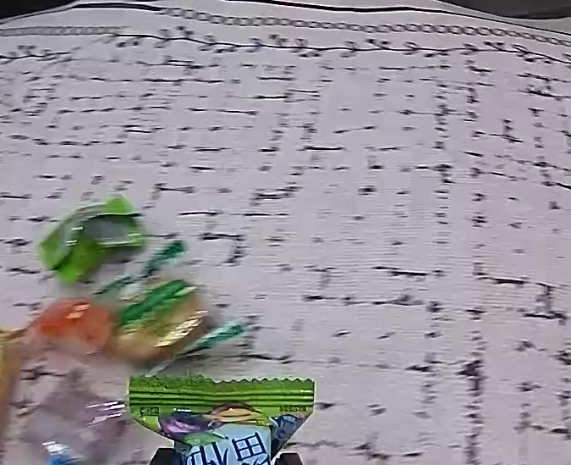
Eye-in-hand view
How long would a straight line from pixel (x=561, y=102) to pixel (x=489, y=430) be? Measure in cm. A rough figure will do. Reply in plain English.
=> Just about 26 centimetres.
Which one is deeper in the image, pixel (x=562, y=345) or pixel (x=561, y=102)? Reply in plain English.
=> I think pixel (x=561, y=102).
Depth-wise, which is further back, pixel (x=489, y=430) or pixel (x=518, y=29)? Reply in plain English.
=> Pixel (x=518, y=29) is the farther one.
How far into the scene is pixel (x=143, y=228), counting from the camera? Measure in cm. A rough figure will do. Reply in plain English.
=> About 36 centimetres from the camera.
